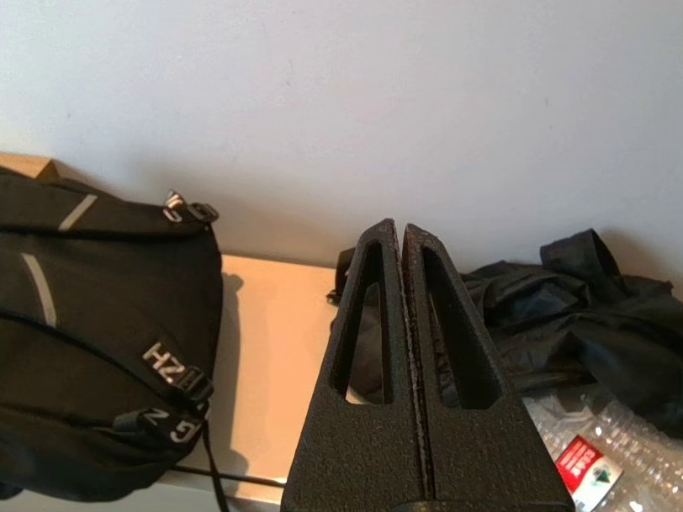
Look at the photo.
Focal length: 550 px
How much farther the crumpled black bag at (x=597, y=327) is than the black backpack at (x=10, y=327) from the camera: 12 centimeters.
A string stretched from the crumpled black bag at (x=597, y=327) to pixel (x=161, y=248) would measure 51 centimeters.
The straight-line distance between pixel (x=335, y=194) and the black backpack at (x=10, y=327) is 41 centimeters.
In the real scene, pixel (x=298, y=224) and pixel (x=351, y=191) are separated by 11 centimeters, point to point.
The range from the camera to pixel (x=351, y=191) is 74 centimeters.
